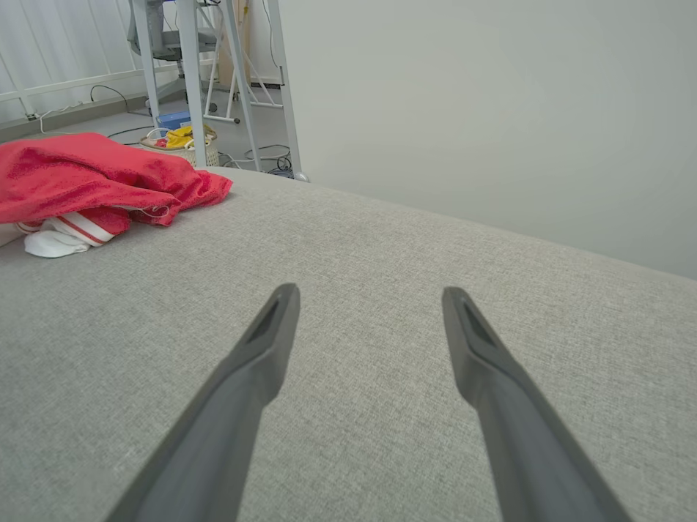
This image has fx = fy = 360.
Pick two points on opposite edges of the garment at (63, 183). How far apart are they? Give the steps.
True size ≈ 10.8 cm
Edge pixels: (56, 137), (75, 252)
Size in pixels = √((75 - 56)² + (252 - 137)²) = 117 px
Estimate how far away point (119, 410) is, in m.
0.188
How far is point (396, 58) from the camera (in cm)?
53.7
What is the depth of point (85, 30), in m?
2.441
